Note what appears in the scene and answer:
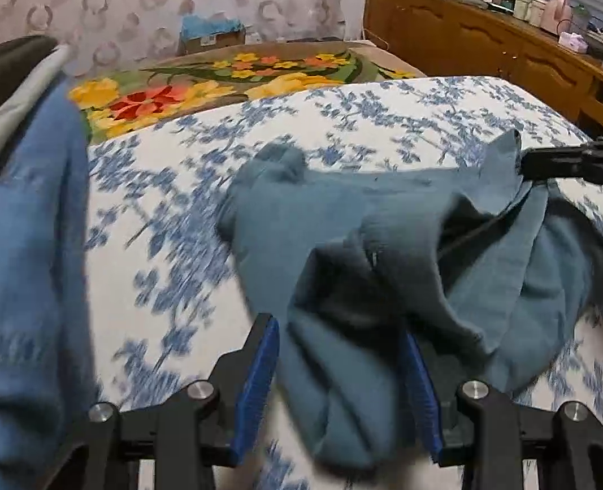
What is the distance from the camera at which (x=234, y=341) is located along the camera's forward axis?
0.511 feet

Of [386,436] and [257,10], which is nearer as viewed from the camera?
[386,436]

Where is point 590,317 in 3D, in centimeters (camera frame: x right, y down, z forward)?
(17.8, 4.8, 15.8)

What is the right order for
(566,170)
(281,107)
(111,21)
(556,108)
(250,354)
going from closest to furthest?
(250,354) < (566,170) < (281,107) < (556,108) < (111,21)

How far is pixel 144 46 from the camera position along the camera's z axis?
153.6 centimetres

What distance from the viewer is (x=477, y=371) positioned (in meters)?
0.126

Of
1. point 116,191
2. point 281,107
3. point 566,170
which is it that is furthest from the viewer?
point 281,107

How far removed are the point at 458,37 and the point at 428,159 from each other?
1.558 meters

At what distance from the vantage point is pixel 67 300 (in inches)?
5.16

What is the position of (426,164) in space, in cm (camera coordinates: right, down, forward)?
(9.5, -6.2, 24.8)

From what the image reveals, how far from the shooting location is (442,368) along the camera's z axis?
0.275ft

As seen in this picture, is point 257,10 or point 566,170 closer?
point 566,170

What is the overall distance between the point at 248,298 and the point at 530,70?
1481mm

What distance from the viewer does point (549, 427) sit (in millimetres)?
59

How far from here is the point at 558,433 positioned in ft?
0.180

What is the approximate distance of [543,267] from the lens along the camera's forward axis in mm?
152

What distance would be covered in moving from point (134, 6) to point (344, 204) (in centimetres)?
191.1

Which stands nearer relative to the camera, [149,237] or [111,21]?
[149,237]

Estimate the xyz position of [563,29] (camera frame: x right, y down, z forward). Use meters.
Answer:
(1.107, -0.943, 0.963)

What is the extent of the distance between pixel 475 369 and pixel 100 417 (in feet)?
0.447

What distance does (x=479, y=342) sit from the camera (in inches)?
4.78

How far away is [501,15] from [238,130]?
64.65 inches

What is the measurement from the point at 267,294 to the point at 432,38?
1.849 m
